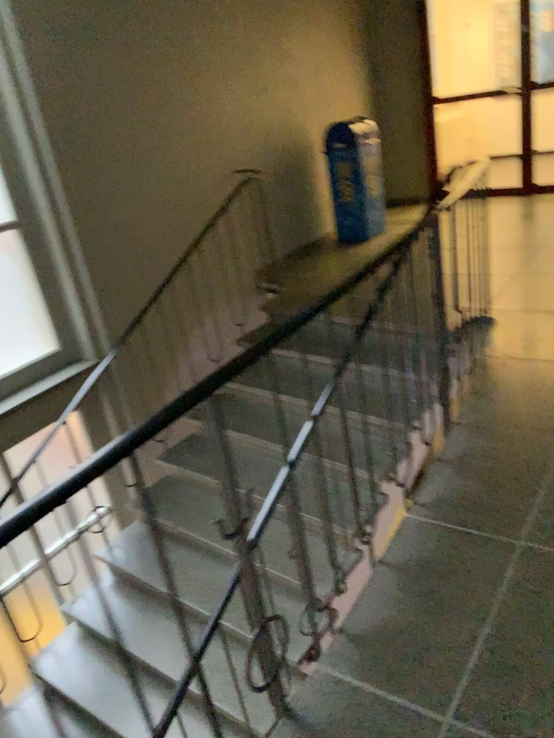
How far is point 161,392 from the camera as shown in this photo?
14.1 feet

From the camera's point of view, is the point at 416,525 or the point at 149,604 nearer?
the point at 416,525

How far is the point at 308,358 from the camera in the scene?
398 centimetres

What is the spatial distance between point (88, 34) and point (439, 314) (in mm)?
2802

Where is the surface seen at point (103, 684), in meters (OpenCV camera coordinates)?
(-0.94, 1.71, 3.34)

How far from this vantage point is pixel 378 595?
6.08 ft

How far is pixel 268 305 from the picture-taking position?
4.69 m

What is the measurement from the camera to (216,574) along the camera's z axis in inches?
133

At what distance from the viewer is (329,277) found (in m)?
4.85

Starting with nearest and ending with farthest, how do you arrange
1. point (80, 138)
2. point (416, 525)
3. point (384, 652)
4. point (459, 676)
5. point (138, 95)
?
point (459, 676), point (384, 652), point (416, 525), point (80, 138), point (138, 95)

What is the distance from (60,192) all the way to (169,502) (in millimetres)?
2061

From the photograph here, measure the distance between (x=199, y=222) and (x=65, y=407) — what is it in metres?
1.78

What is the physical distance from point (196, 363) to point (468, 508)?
2.67m

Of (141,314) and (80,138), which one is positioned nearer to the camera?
(80,138)

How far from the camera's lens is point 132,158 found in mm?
4153

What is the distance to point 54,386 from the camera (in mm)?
3962

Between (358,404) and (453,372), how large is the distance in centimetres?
77

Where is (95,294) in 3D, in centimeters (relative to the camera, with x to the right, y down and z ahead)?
(-120, -49, 404)

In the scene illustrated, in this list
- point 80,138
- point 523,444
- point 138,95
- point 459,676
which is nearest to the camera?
point 459,676

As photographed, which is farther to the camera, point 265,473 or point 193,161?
point 193,161

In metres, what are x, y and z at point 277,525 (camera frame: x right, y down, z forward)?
(0.00, 0.74, 2.91)

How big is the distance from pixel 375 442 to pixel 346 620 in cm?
171

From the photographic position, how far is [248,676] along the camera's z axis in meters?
2.92
